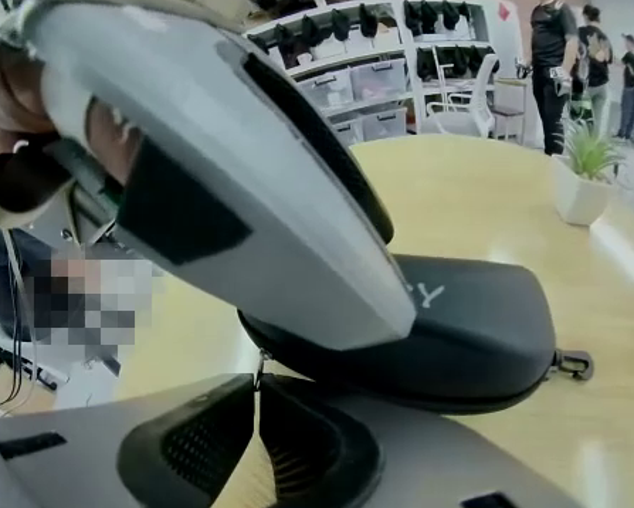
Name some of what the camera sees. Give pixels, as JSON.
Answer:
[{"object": "case", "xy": [477, 334]}]

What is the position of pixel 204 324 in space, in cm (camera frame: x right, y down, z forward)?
(-9.6, 6.2, 16.3)

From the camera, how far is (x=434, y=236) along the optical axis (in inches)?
7.34

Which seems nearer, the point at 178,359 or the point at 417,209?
the point at 178,359

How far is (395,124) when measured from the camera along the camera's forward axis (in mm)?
2009

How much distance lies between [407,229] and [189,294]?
8.90 inches

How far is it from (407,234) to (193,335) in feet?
0.69

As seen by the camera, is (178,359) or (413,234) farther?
(413,234)

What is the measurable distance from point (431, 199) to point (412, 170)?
0.07m

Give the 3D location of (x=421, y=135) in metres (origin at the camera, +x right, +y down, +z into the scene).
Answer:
(0.195, -0.209, 0.365)

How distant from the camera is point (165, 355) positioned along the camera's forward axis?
0.481 feet

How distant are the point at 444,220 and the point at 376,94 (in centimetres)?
211.2

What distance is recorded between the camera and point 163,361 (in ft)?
0.47

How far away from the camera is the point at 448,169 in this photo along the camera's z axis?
26.5 cm

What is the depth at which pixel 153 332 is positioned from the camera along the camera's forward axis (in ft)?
0.56

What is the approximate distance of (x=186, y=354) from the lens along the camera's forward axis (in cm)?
14.4

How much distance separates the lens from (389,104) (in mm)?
1876

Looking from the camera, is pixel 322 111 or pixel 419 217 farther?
pixel 322 111
